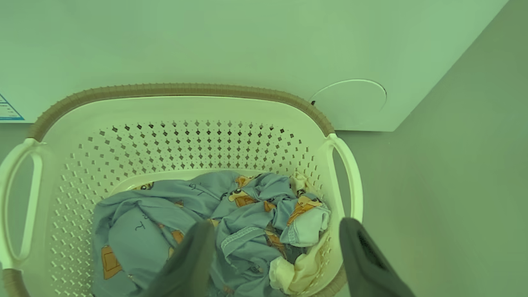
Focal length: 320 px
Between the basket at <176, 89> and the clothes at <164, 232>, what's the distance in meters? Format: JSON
{"result_m": 0.147}
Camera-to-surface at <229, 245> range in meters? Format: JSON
{"result_m": 0.306}
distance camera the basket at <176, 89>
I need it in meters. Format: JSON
{"result_m": 0.334}
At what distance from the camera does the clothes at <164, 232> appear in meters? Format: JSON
{"result_m": 0.333}
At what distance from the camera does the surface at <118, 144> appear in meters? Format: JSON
{"result_m": 0.358}
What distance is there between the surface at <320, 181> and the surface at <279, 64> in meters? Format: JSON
{"result_m": 0.130}
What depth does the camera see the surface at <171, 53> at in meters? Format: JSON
{"result_m": 0.316}
